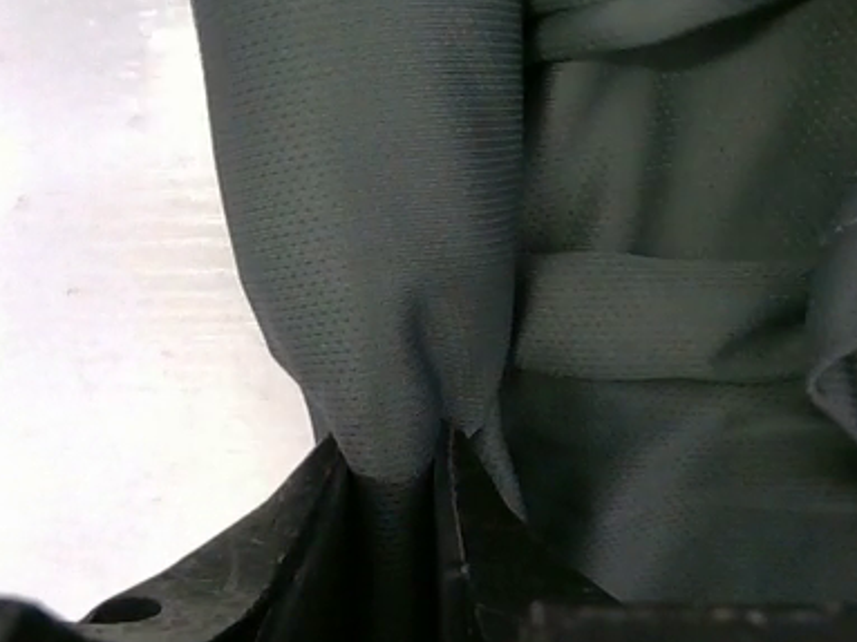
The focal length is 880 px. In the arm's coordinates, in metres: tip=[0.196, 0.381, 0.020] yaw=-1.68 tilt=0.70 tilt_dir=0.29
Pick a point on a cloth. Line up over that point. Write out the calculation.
Cloth: pixel (672, 153)
Going straight down, the gripper lands at: (413, 439)
Error right in the picture ≈ 0.041 m
Error up in the picture ≈ 0.050 m
Picture right, in the arm's axes = (cos(yaw), sin(yaw)) = (cos(-1.68), sin(-1.68)) = (-0.109, -0.994)
Picture up, in the arm's axes = (-sin(yaw), cos(yaw)) = (0.994, -0.109)
Move = error right × picture right + error up × picture up = 0.041 × (-0.109, -0.994) + 0.050 × (0.994, -0.109) = (0.045, -0.046) m
Target = tip + move = (0.196, 0.381) + (0.045, -0.046) = (0.241, 0.335) m
Length of the move = √(0.045² + (-0.046)²) = 0.064 m
Lined up to begin with (within 0.02 m)? 0.064 ≥ 0.02, so no
